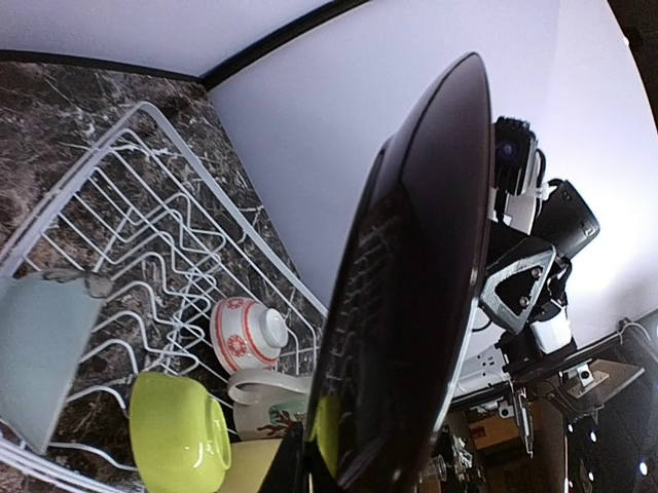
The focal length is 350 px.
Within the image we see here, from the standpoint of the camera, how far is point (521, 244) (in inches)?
8.36

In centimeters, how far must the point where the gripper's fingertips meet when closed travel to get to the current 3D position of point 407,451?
4.5

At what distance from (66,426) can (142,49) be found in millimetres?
531

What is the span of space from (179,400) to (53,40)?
1.436 ft

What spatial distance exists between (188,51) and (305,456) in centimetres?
67.6

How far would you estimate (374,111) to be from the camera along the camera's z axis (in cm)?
69.5

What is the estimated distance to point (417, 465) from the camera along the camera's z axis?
0.052 meters

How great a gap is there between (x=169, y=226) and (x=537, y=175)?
16.45 inches

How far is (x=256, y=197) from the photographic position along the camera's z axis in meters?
0.707

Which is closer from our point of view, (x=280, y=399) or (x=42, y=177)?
(x=42, y=177)

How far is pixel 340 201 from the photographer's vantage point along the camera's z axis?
30.25 inches

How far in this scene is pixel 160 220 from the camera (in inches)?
16.43

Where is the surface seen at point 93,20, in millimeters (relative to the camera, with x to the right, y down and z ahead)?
(-285, -286, 313)

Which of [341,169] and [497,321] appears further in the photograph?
[341,169]

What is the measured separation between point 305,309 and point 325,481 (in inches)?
25.91

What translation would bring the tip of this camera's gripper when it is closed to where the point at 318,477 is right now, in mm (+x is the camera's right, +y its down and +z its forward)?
(-3, -4, -27)

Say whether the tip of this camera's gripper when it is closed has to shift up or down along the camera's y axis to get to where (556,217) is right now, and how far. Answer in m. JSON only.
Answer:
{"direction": "up", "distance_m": 0.082}

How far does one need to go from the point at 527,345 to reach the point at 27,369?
2.120 ft

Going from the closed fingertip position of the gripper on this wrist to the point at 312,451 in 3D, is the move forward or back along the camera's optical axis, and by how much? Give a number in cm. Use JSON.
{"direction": "back", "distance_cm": 2.0}

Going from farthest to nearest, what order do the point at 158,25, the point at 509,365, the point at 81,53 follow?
the point at 509,365
the point at 158,25
the point at 81,53

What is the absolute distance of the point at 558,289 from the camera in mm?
318

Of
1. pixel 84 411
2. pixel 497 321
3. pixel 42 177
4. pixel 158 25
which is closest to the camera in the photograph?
pixel 497 321

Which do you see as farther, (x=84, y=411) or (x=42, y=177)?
(x=42, y=177)

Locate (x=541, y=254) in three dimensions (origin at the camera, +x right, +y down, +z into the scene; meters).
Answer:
(0.143, 0.004, 0.198)

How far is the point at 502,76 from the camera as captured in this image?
614 millimetres

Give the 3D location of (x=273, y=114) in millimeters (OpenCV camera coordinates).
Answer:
(-102, -294, 737)

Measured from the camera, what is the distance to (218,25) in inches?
20.33
